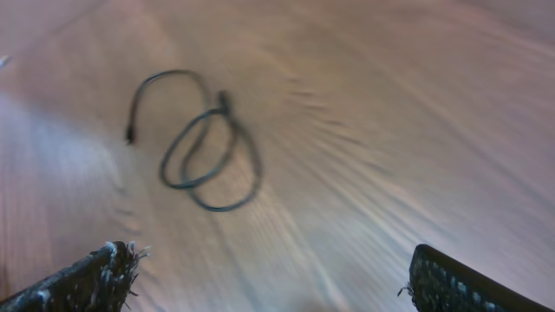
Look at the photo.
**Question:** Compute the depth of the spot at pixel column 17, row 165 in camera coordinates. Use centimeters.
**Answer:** 45.3 cm

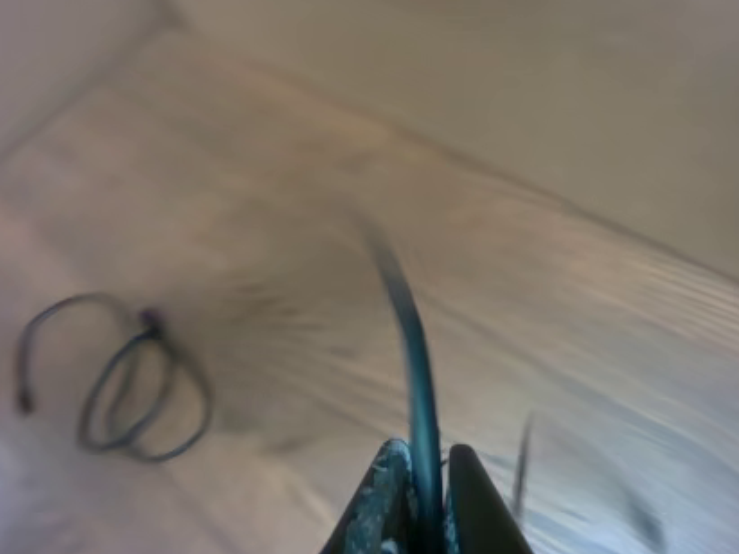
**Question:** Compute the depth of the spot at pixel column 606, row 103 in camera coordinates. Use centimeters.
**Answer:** 45.4 cm

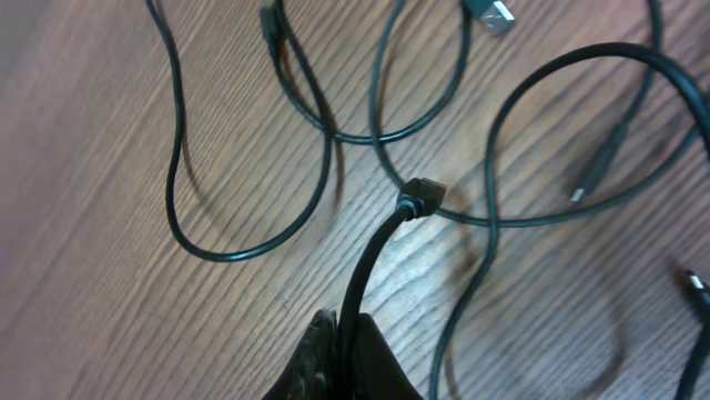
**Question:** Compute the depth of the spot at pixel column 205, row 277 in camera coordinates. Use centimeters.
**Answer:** 25.1 cm

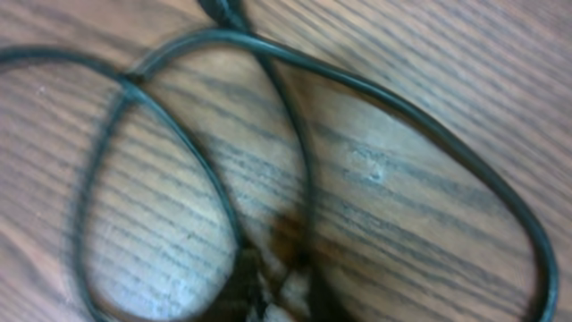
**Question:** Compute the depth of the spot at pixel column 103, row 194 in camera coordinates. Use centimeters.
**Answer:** 11.6 cm

